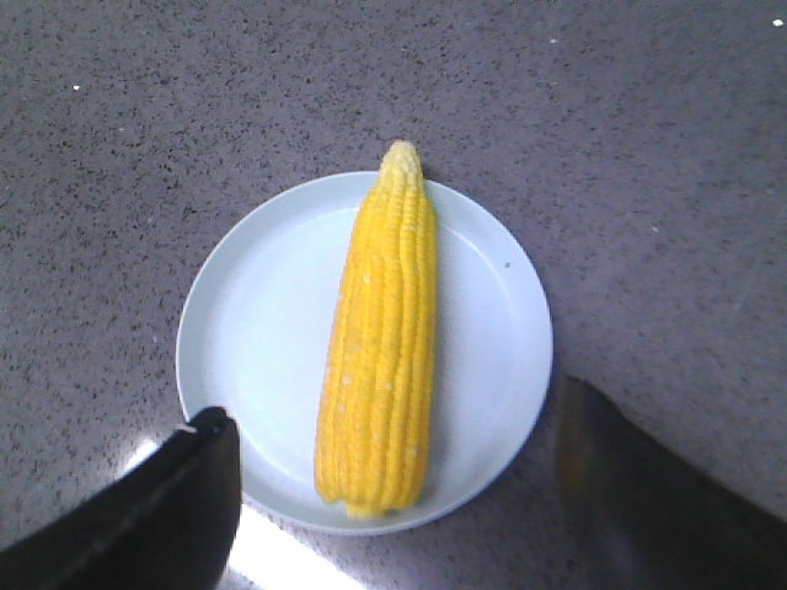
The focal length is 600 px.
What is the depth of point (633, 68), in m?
0.36
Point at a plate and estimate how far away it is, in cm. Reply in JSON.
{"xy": [258, 310], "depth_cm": 32.4}
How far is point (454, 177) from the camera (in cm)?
34.8
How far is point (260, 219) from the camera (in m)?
0.33
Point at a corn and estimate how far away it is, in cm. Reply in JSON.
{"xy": [375, 402], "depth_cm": 26.0}
